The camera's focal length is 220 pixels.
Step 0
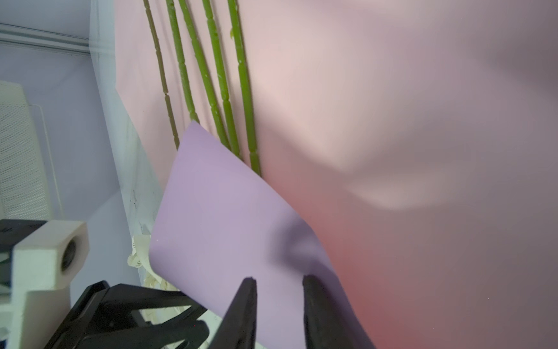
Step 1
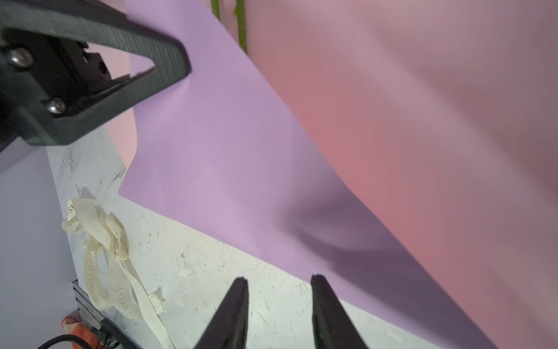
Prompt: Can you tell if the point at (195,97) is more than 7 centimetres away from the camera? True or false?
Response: True.

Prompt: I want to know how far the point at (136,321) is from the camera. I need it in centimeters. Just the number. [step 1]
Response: 35.5

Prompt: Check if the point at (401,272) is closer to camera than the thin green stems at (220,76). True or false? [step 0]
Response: True.

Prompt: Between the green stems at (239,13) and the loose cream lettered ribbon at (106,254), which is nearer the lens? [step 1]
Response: green stems

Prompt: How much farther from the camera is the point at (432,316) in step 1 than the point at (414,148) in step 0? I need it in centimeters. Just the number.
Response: 3.8

